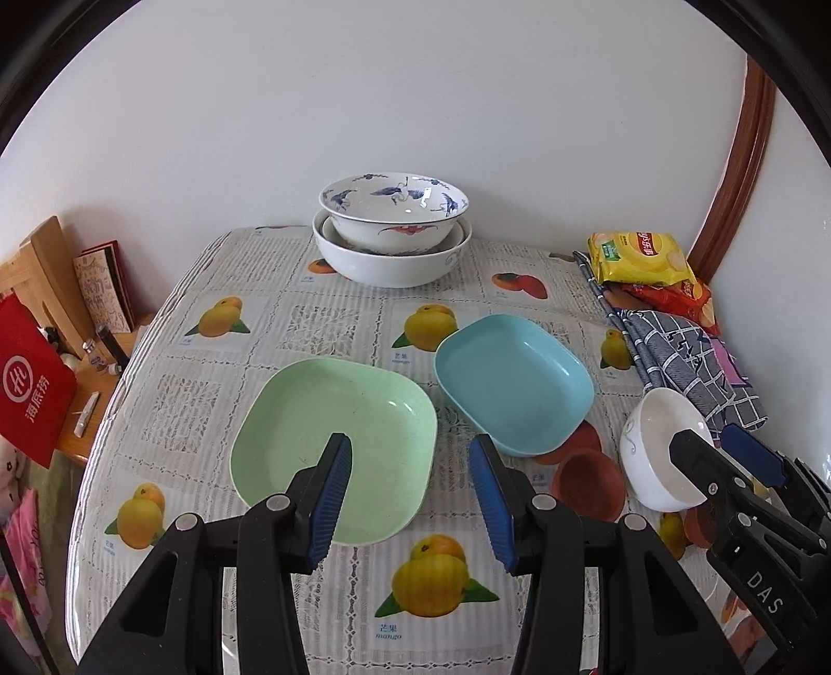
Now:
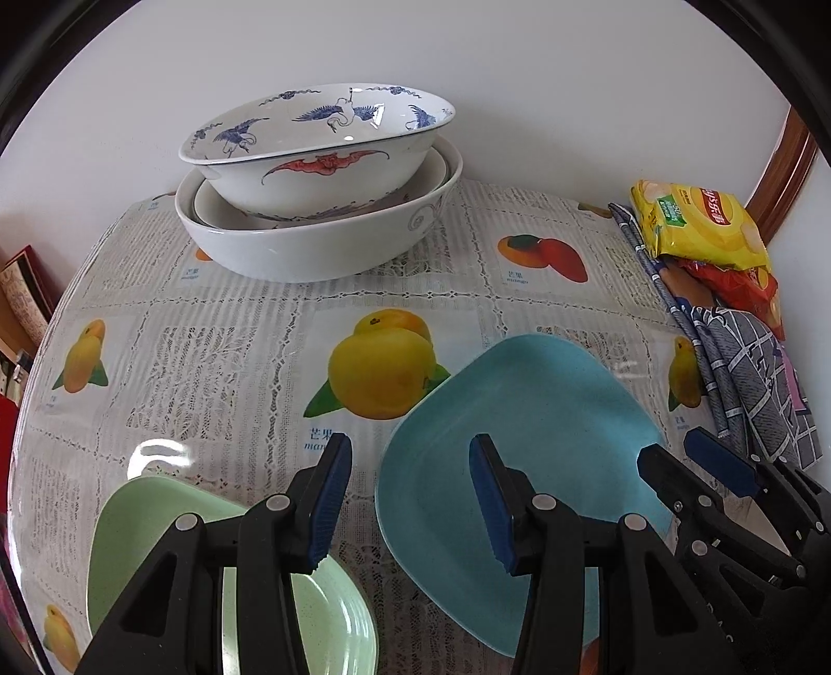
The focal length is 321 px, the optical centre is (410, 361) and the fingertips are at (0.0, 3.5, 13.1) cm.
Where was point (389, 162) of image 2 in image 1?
[437, 231]
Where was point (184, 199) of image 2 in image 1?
[317, 227]
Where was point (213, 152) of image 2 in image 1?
[331, 208]
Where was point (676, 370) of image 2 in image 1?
[607, 347]
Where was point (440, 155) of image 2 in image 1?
[459, 225]
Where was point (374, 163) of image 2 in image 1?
[430, 231]
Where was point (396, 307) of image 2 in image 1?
[436, 304]
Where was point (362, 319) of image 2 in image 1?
[420, 307]
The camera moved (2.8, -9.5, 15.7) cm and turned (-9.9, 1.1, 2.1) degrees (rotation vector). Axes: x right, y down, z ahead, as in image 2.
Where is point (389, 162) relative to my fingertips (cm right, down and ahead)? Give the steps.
Same point in image 1: (437, 231)
Lens distortion: too large to triangulate
Estimated depth: about 13.9 cm
Right of the camera: about -1.1 cm
Down from the camera: about -10.0 cm
From the fingertips = (right, down, depth) - fingertips = (-1.1, -10.0, 13.9) - (0.0, 3.5, 13.1) = (-1.1, -13.5, 0.8) cm
Between the fingers? no
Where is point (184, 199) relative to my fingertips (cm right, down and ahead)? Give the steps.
Same point in image 1: (317, 227)
Lens distortion: too large to triangulate
Estimated depth: about 14.6 cm
Right of the camera: about -14.4 cm
Down from the camera: about -10.4 cm
From the fingertips = (right, down, depth) - fingertips = (-14.4, -10.4, 14.6) - (0.0, 3.5, 13.1) = (-14.4, -13.9, 1.5) cm
Between the fingers? no
